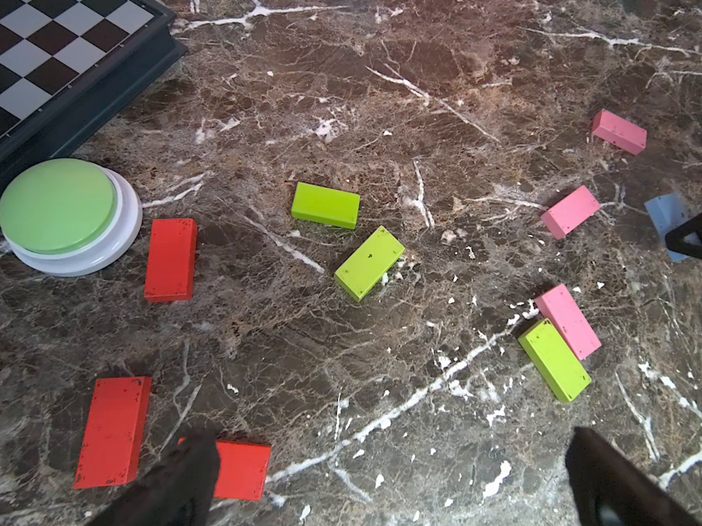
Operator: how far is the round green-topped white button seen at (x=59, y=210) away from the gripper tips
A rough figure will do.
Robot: 30 cm from the fingertips.
